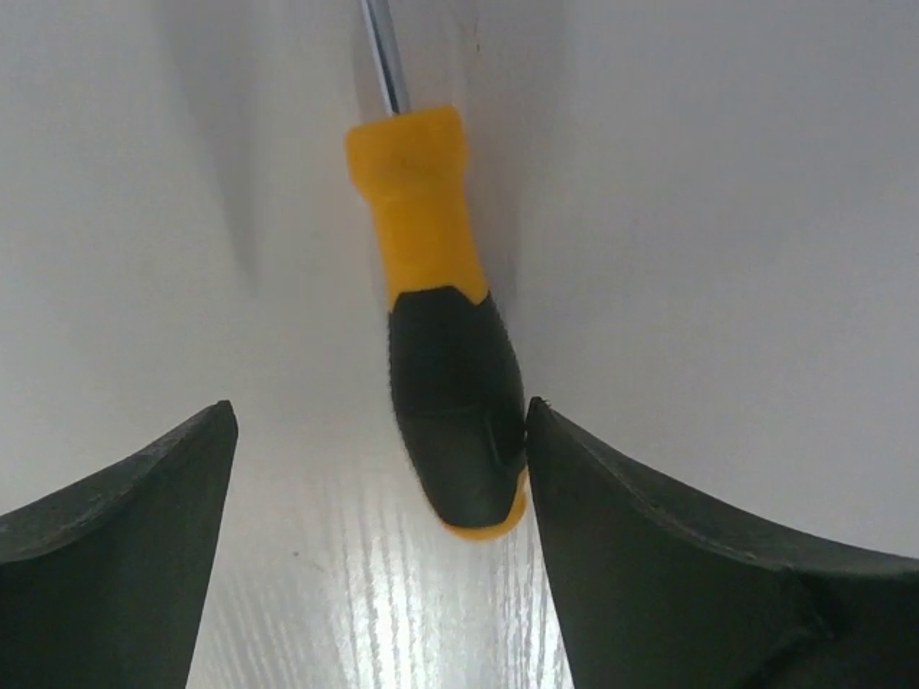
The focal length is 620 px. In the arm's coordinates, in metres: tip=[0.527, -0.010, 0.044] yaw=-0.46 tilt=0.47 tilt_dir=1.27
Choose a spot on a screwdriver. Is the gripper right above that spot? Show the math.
Screwdriver: pixel (454, 372)
Spot straight below the gripper: (388, 361)
Gap right in the picture ≈ 0.017 m
Gap up in the picture ≈ 0.014 m
Picture right, in the arm's axes = (cos(yaw), sin(yaw)) = (cos(-0.46), sin(-0.46)) = (0.896, -0.444)
Picture up, in the arm's axes = (-sin(yaw), cos(yaw)) = (0.444, 0.896)
Move = gap right × picture right + gap up × picture up = 0.017 × (0.896, -0.444) + 0.014 × (0.444, 0.896) = (0.021, 0.005) m
New position = tip + move = (0.527, -0.010) + (0.021, 0.005) = (0.548, -0.005) m
Distance to move = √(0.021² + 0.005²) = 0.022 m
Lined up (within 0.02 m)? 0.022 ≥ 0.02, so no
